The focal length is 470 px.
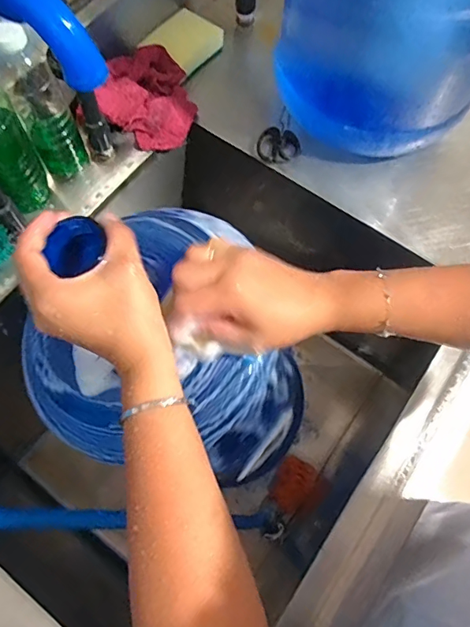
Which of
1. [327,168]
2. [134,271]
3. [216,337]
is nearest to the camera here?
[134,271]

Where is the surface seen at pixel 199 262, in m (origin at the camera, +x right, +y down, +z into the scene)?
(-0.027, -0.040, 0.363)

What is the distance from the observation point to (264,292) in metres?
0.355

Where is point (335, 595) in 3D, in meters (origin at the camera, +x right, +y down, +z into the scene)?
(0.091, 0.256, 0.428)

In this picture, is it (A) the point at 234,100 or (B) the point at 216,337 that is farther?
(A) the point at 234,100

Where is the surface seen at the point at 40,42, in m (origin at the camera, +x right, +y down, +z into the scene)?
(-0.201, -0.279, 0.485)

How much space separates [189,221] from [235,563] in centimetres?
30.1

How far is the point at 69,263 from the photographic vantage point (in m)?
0.352

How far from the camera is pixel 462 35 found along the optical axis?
17.67 inches

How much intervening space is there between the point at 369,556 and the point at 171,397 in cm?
26.8

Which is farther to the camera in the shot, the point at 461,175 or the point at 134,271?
the point at 461,175

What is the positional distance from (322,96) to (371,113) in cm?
7.6

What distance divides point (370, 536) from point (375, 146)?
42.8 centimetres

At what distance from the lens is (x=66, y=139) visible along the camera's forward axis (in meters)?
0.563

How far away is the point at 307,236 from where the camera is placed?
1.013 meters

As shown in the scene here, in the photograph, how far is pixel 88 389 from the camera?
1.286ft

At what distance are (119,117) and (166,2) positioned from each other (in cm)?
24.9

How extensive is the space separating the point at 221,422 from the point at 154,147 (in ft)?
1.271

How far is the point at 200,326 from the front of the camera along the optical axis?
0.362 metres

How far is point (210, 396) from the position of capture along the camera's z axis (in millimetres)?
392

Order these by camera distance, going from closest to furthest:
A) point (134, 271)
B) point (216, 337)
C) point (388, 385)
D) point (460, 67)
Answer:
point (134, 271) → point (216, 337) → point (460, 67) → point (388, 385)

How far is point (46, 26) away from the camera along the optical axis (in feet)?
0.659
